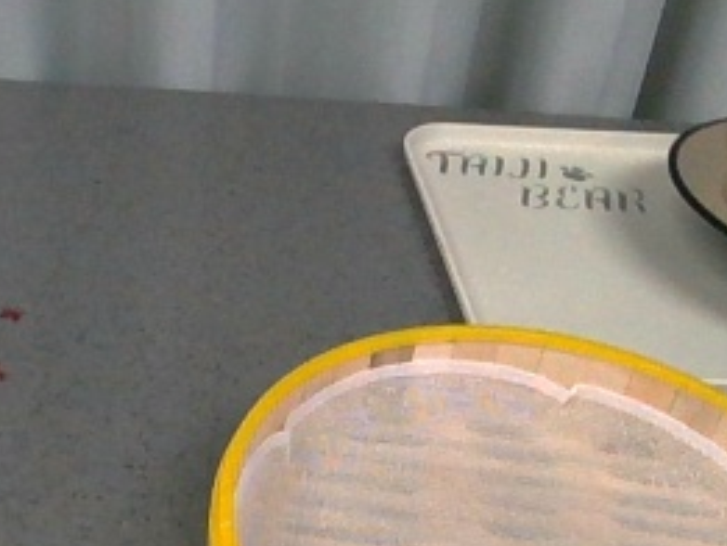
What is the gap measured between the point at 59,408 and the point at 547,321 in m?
0.253

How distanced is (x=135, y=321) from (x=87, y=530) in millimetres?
145

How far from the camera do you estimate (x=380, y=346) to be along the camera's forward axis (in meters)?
0.444

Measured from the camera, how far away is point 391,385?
44.6 centimetres

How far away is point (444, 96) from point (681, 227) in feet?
0.668

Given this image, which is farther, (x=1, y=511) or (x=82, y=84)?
(x=82, y=84)

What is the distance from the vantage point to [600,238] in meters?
0.677

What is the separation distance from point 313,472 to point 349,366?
0.046m

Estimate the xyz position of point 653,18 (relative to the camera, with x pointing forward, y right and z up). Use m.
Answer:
(0.804, 0.195, 0.175)

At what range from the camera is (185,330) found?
538 millimetres

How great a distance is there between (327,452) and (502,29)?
1.559 feet

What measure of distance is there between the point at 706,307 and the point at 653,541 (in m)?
0.227

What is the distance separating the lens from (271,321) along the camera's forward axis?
1.821ft

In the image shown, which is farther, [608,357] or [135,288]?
[135,288]

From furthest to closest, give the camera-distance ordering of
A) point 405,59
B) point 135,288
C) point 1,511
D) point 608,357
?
point 405,59
point 135,288
point 608,357
point 1,511

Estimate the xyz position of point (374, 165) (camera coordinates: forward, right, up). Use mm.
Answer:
(732, 5, 69)

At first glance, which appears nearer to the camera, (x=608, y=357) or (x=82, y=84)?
(x=608, y=357)

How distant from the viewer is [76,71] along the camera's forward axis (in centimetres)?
79.4

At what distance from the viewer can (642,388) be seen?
1.498 ft

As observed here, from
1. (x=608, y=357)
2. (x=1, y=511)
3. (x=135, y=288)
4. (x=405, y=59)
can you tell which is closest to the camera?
(x=1, y=511)

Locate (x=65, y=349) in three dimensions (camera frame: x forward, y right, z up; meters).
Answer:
(0.511, -0.140, -0.036)

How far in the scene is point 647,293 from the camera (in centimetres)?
62.5

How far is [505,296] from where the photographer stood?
1.974 ft
